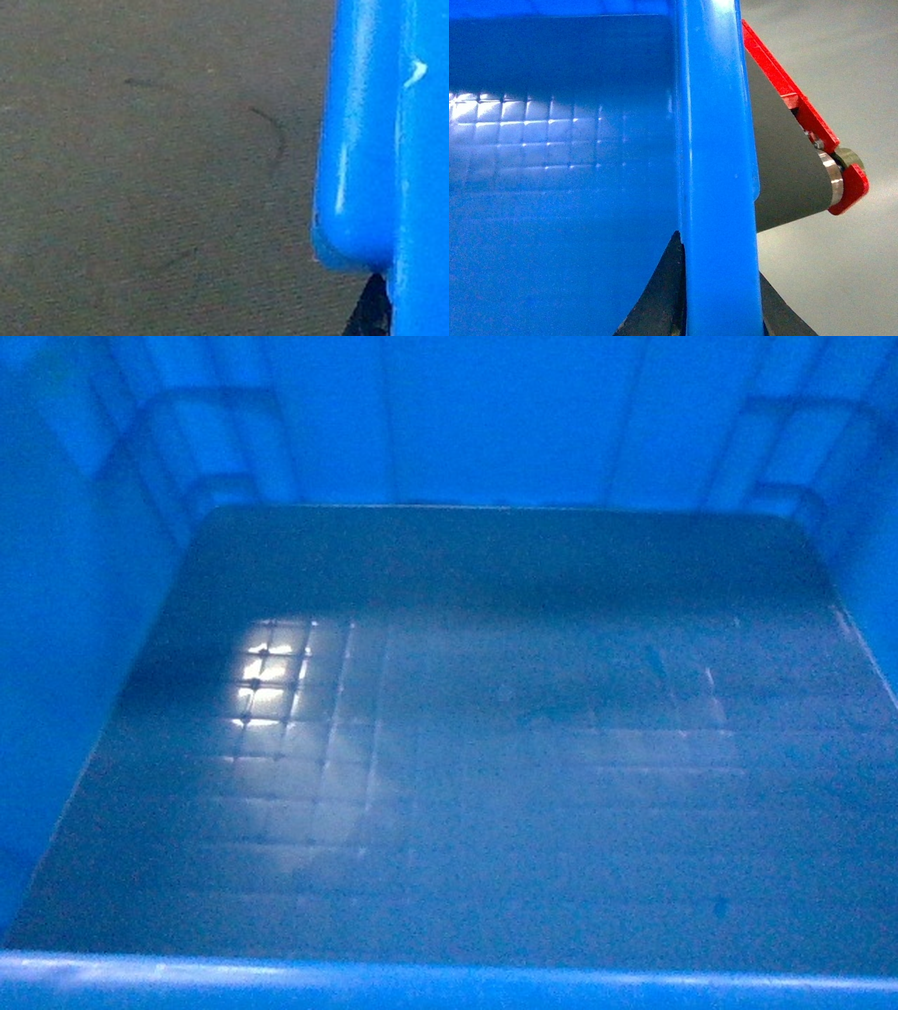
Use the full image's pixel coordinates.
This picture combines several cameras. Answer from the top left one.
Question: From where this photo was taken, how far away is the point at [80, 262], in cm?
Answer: About 32.7 cm

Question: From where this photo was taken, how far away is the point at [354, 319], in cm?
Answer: About 7.9 cm

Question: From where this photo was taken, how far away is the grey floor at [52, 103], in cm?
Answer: About 38.0 cm

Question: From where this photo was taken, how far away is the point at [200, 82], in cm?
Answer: About 37.8 cm

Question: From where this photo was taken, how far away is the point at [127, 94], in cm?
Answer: About 37.8 cm

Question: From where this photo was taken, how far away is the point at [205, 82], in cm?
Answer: About 37.8 cm

